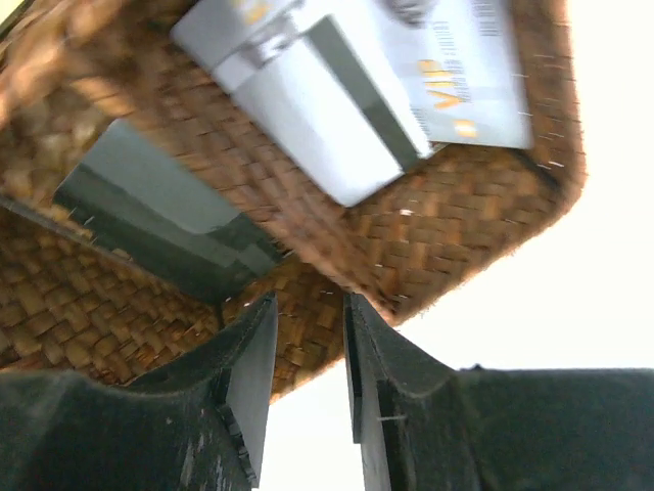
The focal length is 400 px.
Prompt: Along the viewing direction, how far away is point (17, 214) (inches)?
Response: About 6.4 inches.

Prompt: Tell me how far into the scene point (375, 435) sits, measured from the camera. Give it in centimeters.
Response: I'd estimate 6.8 centimeters.

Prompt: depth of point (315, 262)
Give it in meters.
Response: Around 0.137 meters.

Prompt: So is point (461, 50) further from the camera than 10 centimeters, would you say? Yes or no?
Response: yes

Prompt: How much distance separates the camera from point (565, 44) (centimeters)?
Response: Close to 11.4 centimeters.

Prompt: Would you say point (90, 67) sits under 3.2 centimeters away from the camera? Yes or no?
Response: no

